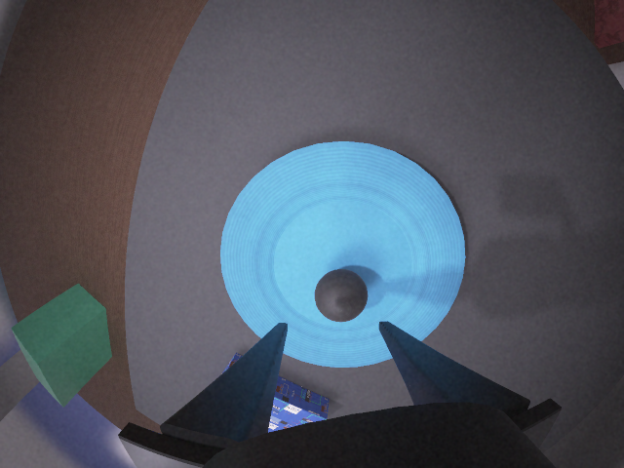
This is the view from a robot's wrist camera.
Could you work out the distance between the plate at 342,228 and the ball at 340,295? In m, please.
0.050 m

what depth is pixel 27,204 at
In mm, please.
1214 mm

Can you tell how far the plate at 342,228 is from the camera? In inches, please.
7.2 in

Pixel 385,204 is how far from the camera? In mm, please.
172 mm

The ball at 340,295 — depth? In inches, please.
6.3 in

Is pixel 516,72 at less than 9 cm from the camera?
no

